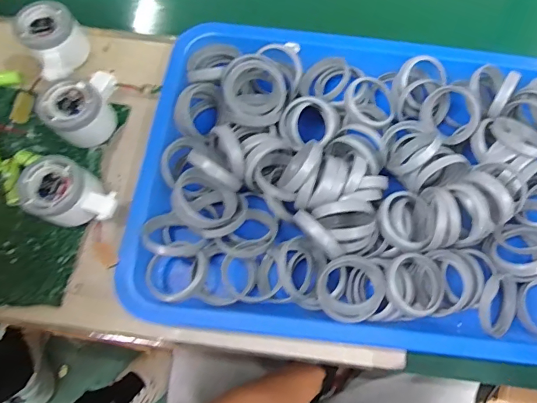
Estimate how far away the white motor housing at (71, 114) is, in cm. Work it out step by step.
Endpoints: (34, 111), (115, 111)
Real size ≈ 8.7 cm
Size in the image = 115 − 34 = 81 px
Focal length ≈ 420 px
Depth = focal length × real size / size in the image = 420 × 8.7 / 81 = 45.1 cm
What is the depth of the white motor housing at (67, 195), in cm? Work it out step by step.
Endpoints: (17, 192), (116, 192)
Real size ≈ 9.9 cm
Size in the image = 116 − 17 = 99 px
Depth = focal length × real size / size in the image = 420 × 9.9 / 99 = 42.0 cm
